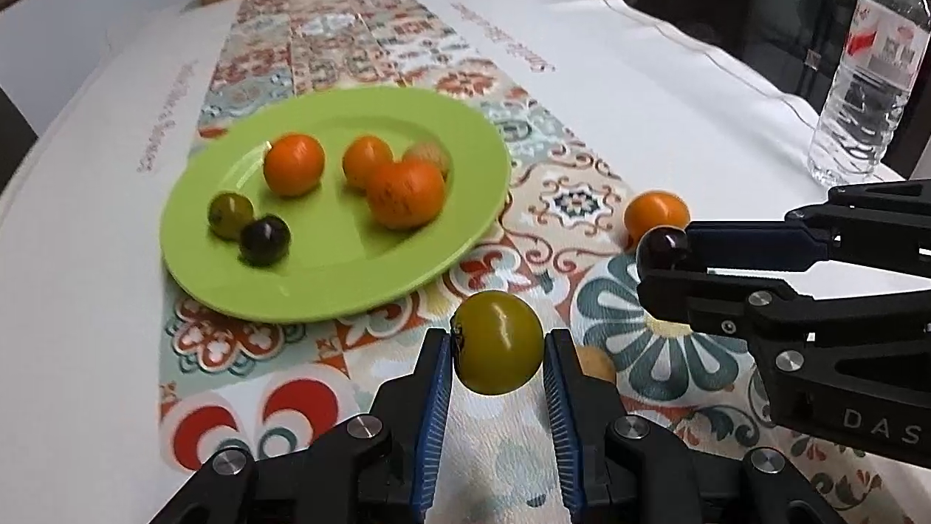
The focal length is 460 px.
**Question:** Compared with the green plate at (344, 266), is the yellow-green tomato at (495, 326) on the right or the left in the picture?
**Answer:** Right

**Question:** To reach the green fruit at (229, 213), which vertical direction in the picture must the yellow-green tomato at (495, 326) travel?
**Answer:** Up

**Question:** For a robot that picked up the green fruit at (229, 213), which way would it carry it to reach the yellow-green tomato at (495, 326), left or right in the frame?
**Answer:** Right

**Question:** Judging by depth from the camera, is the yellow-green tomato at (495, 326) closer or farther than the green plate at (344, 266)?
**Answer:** Closer

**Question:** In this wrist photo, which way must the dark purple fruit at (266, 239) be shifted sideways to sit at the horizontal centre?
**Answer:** Right

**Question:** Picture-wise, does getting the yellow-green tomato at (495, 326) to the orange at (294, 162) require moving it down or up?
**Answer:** Up

